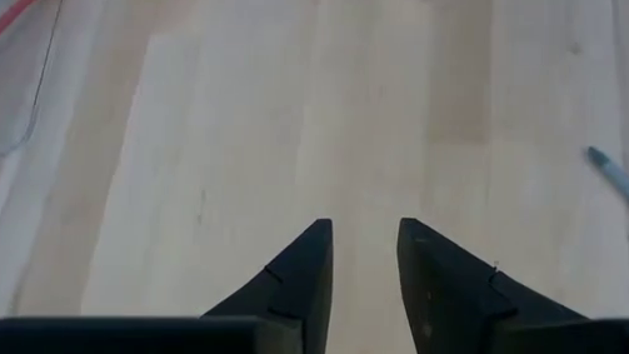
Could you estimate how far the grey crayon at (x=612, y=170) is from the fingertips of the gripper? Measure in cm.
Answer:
26.5 centimeters
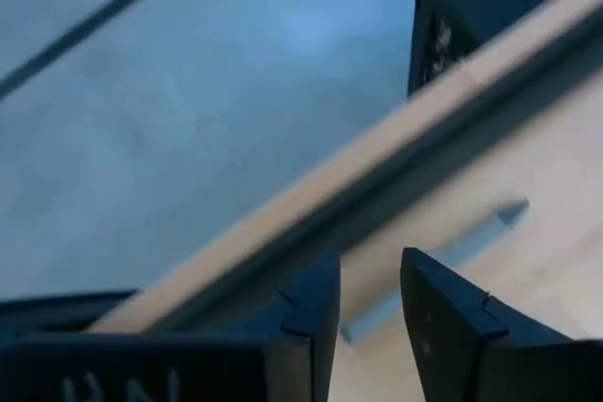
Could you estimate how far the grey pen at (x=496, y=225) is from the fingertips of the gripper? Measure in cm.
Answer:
5.9 centimeters
